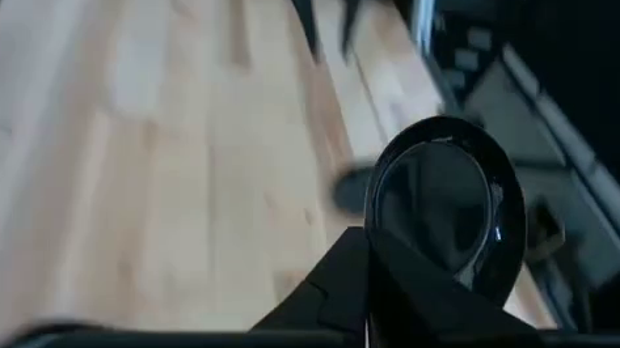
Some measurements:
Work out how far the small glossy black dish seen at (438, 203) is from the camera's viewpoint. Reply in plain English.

The small glossy black dish seen at (438, 203) is at a depth of 125 mm.

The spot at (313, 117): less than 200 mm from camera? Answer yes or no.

No.

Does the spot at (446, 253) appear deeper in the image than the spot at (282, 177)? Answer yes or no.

No.

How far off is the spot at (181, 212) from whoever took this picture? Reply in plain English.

In this image, the depth of the spot at (181, 212) is roughly 318 mm.

